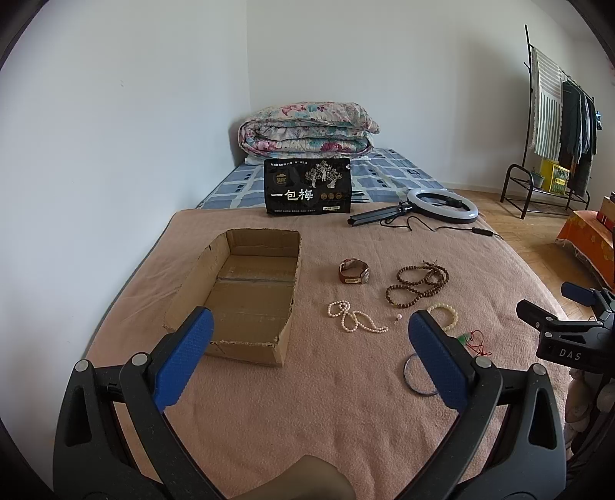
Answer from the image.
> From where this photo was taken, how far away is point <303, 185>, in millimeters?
626 mm
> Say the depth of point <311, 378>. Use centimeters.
27.0 cm
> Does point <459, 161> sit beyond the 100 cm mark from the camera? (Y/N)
Y
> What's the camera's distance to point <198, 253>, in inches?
20.0 in
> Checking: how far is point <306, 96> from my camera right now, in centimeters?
143.5 cm
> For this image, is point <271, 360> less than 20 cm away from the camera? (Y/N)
N
